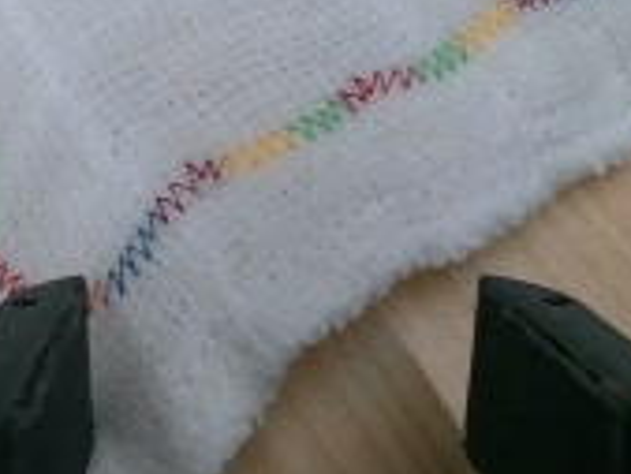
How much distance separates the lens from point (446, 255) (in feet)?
0.396

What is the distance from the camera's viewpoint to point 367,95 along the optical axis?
0.418ft

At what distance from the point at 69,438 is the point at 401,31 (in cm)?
8.6

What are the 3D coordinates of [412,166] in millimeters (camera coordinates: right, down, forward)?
(14, -10, 124)

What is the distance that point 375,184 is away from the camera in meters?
0.122

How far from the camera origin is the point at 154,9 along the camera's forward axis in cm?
12.8

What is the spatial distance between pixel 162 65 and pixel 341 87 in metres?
0.028

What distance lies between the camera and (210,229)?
113 mm

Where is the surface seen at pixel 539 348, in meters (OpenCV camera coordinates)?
(0.021, 0.011, 0.081)

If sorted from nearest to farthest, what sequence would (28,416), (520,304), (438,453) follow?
(28,416), (520,304), (438,453)

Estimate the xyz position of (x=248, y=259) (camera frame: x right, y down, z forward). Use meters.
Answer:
(-0.010, 0.003, 0.113)

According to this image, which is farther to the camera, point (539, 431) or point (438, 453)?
point (438, 453)

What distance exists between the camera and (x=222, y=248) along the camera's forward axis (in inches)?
4.42

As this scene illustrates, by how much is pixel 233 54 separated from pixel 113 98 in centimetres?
2.0

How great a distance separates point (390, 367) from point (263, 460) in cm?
2.2

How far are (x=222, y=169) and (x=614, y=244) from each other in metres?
0.060

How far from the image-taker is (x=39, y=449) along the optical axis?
6.6 cm

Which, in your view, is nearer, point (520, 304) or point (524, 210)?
point (520, 304)

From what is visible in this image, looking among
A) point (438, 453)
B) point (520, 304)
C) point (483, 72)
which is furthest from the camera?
point (483, 72)

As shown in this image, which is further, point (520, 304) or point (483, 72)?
point (483, 72)

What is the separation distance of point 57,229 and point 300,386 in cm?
4.0

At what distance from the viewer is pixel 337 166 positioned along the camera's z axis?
0.122 m

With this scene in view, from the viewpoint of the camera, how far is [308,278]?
114 millimetres
